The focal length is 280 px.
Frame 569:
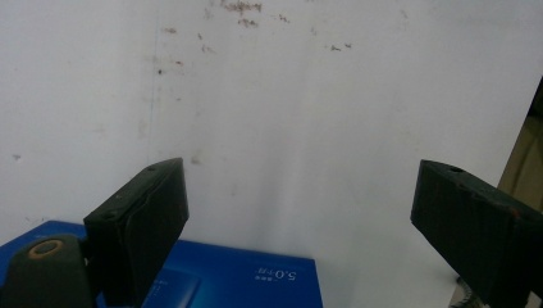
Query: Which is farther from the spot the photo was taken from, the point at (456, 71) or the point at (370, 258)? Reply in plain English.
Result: As for the point at (456, 71) and the point at (370, 258), the farther away is the point at (370, 258).
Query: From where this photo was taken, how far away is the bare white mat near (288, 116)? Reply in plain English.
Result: The depth of the bare white mat near (288, 116) is 0.222 m.
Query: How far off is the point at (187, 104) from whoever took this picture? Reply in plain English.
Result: The distance from the camera to the point at (187, 104) comes out to 0.222 m.
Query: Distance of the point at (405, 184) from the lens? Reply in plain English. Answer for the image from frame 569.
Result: The camera is separated from the point at (405, 184) by 0.235 m.
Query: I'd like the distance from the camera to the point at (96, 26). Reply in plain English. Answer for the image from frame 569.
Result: In camera coordinates, the point at (96, 26) has a depth of 0.210 m.
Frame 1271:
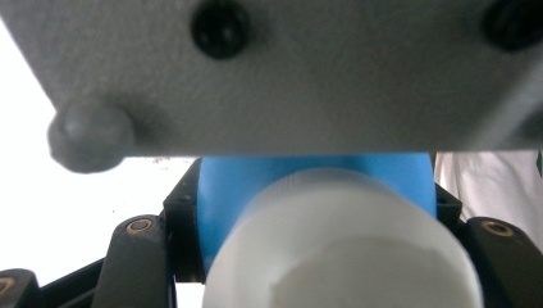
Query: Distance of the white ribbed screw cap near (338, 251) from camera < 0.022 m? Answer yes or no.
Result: No.
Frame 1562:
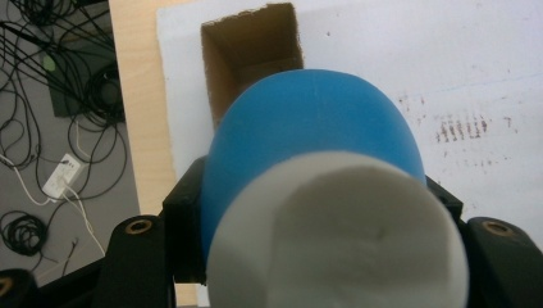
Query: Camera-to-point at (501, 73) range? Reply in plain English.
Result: The camera is separated from the point at (501, 73) by 0.400 m.
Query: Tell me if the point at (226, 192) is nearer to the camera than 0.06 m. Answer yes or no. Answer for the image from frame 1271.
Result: No.
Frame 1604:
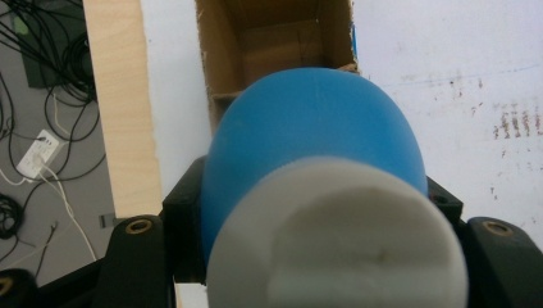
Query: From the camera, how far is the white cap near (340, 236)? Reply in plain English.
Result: From the viewpoint of this photo, the white cap near (340, 236) is 0.058 m away.
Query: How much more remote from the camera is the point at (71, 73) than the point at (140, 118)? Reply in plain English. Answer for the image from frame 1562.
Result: With the point at (140, 118) set to zero depth, the point at (71, 73) sits at 0.646 m.
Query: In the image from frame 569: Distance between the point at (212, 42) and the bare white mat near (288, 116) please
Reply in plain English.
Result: Measured in 3D, the distance from the point at (212, 42) to the bare white mat near (288, 116) is 0.081 m.
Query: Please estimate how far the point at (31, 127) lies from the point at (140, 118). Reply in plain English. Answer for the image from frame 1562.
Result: The distance of the point at (31, 127) from the point at (140, 118) is about 1.135 m.
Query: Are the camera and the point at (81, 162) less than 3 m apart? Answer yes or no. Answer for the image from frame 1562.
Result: Yes.
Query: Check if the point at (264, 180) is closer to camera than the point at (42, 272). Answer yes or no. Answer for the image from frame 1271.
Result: Yes.
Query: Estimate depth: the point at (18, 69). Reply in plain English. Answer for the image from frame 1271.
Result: The point at (18, 69) has a depth from the camera of 0.292 m.
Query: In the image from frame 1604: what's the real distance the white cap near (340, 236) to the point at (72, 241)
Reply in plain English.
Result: A string stretched from the white cap near (340, 236) to the point at (72, 241) would measure 1.411 m.
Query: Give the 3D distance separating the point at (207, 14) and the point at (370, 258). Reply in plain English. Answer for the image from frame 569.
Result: The distance from the point at (207, 14) to the point at (370, 258) is 0.246 m.
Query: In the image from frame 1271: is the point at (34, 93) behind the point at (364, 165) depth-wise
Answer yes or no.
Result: Yes.
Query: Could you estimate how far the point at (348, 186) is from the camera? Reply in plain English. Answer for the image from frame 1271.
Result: The distance from the camera to the point at (348, 186) comes out to 0.062 m.
